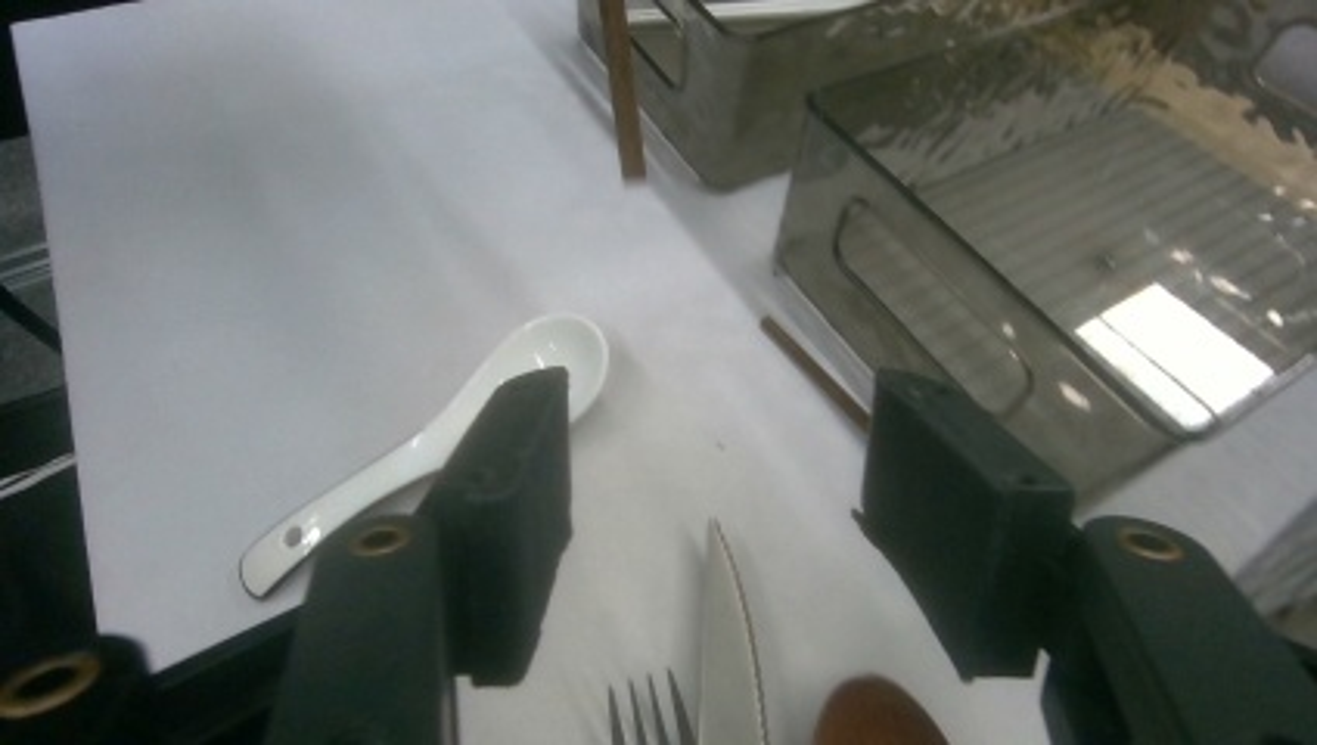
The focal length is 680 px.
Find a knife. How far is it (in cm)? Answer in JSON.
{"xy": [737, 678], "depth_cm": 18.3}
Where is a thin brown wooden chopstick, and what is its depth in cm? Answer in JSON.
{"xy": [796, 355], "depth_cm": 26.0}
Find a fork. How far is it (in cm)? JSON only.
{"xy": [678, 706], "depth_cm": 19.2}
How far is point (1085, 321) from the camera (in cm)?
27.3
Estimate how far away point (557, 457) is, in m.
0.092
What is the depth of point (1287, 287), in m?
0.288
